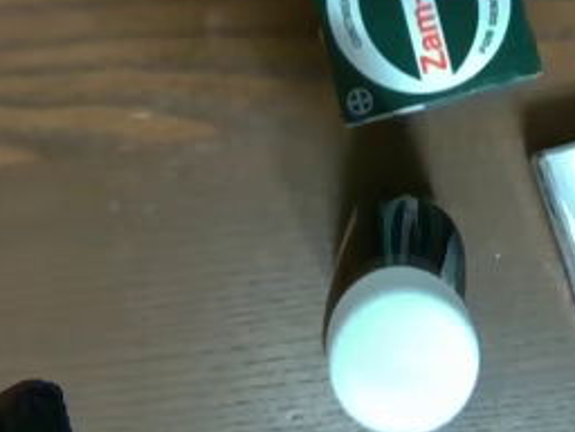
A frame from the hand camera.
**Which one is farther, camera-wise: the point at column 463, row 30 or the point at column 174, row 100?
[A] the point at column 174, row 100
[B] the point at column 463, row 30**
A

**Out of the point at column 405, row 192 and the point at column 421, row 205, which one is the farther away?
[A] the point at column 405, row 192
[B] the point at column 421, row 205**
A

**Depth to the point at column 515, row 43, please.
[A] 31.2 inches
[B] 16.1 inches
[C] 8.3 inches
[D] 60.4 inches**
C

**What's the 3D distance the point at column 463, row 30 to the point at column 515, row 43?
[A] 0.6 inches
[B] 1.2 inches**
A

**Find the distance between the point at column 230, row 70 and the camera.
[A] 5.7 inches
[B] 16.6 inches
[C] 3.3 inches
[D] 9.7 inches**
D

